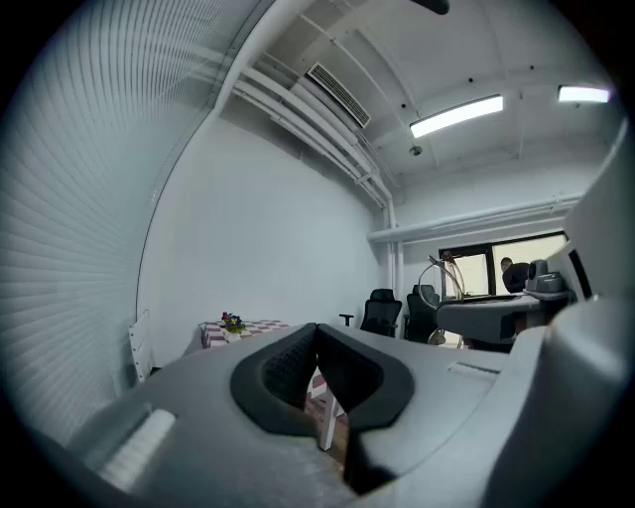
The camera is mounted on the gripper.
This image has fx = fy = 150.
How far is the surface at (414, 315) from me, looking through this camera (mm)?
2031

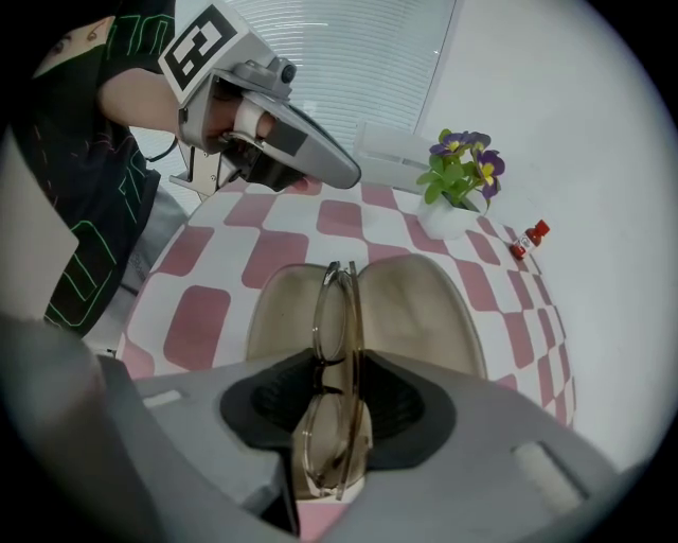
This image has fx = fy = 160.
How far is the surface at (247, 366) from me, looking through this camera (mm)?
64

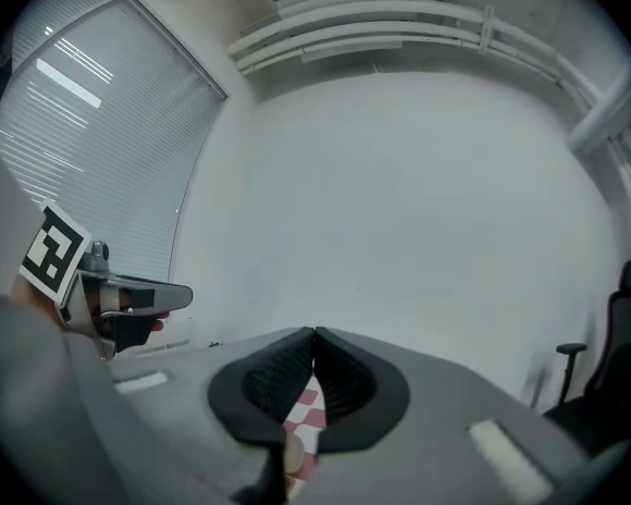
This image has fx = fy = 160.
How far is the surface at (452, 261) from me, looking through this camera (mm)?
546

